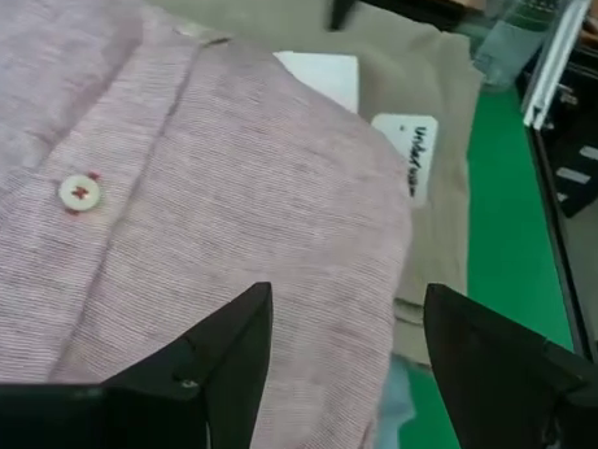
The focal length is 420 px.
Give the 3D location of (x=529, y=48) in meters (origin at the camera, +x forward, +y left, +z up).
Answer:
(0.405, -0.223, 0.170)

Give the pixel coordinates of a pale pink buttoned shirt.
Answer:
[138, 186]

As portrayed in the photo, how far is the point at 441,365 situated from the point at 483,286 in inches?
8.95

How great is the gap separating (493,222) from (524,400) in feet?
0.984

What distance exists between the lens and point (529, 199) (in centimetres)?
36.3

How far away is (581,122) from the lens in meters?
0.527

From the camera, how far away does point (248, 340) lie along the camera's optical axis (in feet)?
0.257

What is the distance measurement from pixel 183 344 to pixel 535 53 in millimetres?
465

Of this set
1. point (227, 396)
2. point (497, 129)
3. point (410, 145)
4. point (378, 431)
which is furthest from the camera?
point (497, 129)

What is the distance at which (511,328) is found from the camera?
77 mm

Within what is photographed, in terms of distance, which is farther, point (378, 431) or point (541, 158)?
point (541, 158)

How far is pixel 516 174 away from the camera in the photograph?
380 mm

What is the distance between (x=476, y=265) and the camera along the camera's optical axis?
0.305 metres

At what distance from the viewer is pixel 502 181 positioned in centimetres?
36.9

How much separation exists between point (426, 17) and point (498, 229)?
294 mm

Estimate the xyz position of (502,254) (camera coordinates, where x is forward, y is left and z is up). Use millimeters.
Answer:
(318, -154, -23)

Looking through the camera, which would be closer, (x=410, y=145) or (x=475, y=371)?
(x=475, y=371)

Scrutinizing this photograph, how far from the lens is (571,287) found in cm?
31.6
